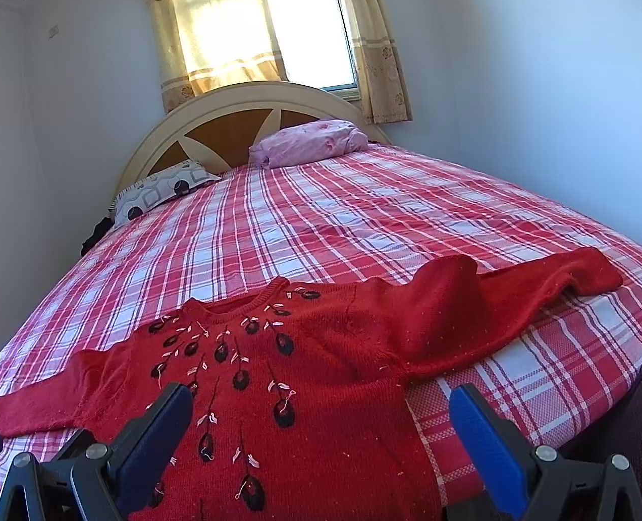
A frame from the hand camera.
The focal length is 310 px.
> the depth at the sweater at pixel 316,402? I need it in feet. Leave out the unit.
0.8
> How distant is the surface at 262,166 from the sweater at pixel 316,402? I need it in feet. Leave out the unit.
4.8
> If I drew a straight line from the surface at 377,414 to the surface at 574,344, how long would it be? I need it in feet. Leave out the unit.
0.8
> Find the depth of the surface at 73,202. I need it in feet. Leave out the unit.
5.3
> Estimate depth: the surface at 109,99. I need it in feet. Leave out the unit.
4.9
